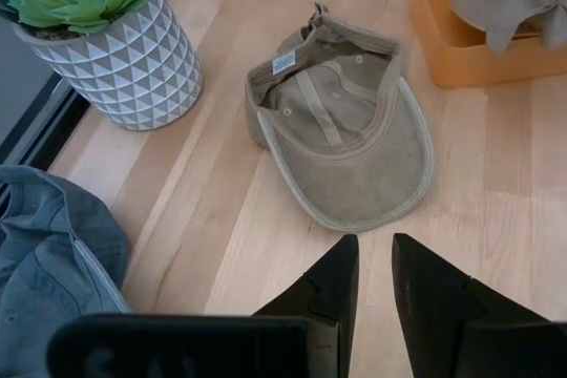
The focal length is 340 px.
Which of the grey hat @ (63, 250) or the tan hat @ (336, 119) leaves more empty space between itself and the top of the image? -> the grey hat
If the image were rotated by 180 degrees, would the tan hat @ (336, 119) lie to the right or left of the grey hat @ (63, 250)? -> left
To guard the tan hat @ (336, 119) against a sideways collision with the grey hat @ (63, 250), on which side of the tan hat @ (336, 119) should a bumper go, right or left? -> left
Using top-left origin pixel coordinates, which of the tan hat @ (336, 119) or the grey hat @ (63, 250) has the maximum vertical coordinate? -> the grey hat
